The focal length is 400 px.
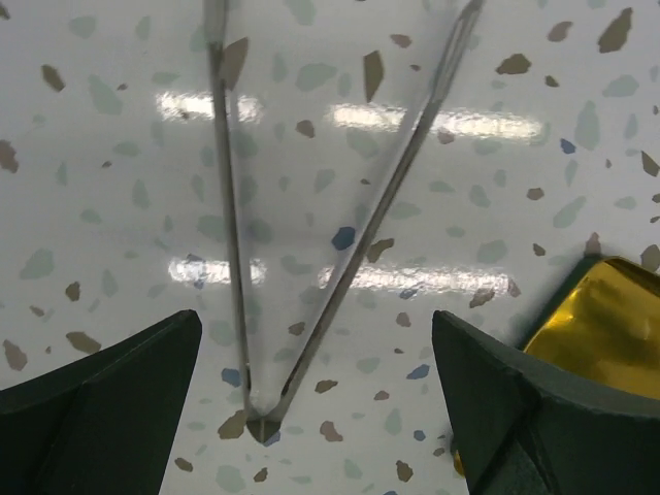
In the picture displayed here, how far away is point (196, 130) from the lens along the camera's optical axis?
0.217 m

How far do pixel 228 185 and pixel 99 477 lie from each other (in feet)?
0.545

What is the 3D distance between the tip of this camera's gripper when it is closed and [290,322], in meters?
0.105

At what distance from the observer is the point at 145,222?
0.748 ft

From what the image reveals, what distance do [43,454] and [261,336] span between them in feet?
0.604

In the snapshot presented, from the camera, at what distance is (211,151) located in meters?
0.221

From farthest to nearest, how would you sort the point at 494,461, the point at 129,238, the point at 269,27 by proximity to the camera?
the point at 129,238, the point at 269,27, the point at 494,461

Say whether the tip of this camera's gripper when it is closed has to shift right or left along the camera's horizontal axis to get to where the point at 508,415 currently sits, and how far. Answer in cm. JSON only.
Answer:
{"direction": "right", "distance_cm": 4.5}

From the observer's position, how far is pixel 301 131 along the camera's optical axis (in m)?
0.221

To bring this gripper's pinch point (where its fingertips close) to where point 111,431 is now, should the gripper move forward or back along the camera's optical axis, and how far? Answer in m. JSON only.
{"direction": "back", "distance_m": 0.061}

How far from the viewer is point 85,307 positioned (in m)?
0.238

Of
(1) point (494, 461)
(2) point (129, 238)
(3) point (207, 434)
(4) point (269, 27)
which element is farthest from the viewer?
(3) point (207, 434)

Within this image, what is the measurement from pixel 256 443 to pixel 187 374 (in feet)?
0.535

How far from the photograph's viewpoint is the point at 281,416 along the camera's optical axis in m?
0.265

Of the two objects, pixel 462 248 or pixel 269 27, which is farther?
pixel 462 248

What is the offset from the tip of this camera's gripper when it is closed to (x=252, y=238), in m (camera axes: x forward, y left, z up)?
(0.086, 0.041, 0.031)

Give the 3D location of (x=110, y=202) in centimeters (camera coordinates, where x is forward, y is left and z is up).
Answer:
(22.4, 12.7, 2.7)

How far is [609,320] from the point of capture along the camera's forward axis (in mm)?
261

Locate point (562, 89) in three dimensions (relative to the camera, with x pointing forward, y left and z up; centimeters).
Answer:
(22.4, -12.7, 9.1)

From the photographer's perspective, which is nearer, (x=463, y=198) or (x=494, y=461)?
(x=494, y=461)

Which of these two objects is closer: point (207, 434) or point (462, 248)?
point (462, 248)

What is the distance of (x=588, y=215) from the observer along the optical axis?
0.244 meters

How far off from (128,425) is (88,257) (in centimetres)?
17.0

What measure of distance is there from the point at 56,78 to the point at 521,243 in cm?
27.5

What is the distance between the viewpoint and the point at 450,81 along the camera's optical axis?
0.719 ft

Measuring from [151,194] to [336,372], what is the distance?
15.6cm

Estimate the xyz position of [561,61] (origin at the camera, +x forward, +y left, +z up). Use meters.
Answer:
(0.220, -0.124, 0.105)
